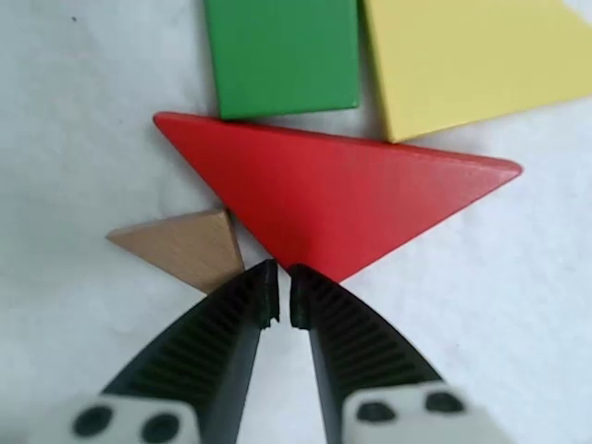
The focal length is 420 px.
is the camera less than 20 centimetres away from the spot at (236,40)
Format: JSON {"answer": true}
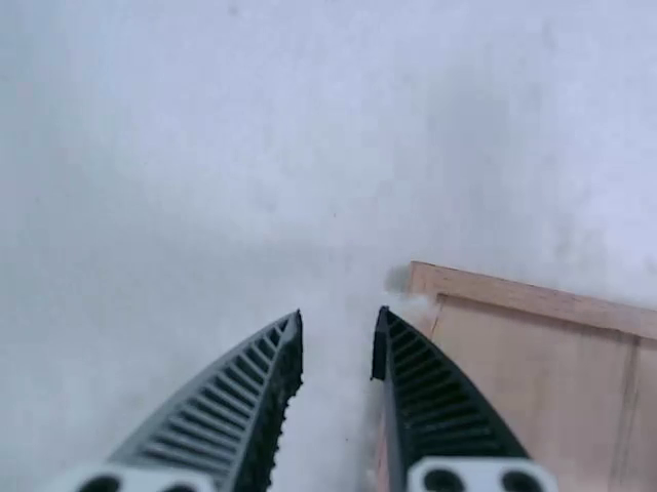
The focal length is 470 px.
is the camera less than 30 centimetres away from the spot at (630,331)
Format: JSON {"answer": true}
